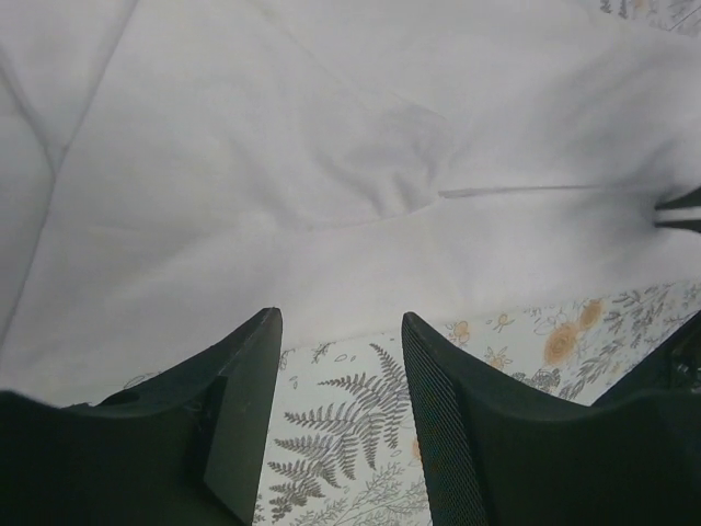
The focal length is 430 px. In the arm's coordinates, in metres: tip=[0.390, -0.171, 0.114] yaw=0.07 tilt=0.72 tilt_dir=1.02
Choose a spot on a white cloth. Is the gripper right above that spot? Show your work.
White cloth: pixel (261, 158)
Where the gripper would land: (256, 250)
Offset right in the image ≈ 0.005 m
Offset up in the image ≈ 0.049 m
Image right, in the arm's axes = (cos(yaw), sin(yaw)) = (cos(0.07), sin(0.07)) = (0.998, 0.070)
Image up, in the arm's axes = (-sin(yaw), cos(yaw)) = (-0.070, 0.998)
Move = offset right × image right + offset up × image up = 0.005 × (0.998, 0.070) + 0.049 × (-0.070, 0.998) = (0.002, 0.049) m
Target = tip + move = (0.390, -0.171) + (0.002, 0.049) = (0.392, -0.122) m
Distance to move = √(0.002² + 0.049²) = 0.049 m
Lined up (within 0.02 m)? 0.049 ≥ 0.02, so no
